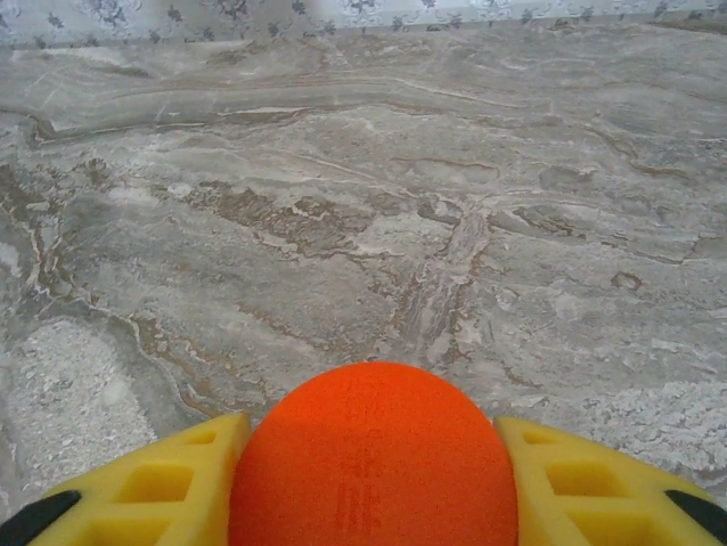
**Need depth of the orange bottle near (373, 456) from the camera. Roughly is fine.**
8 cm

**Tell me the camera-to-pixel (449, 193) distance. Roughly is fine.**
27 cm

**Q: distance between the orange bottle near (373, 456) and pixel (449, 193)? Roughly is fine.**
21 cm

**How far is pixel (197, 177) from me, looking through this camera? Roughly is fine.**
29 cm

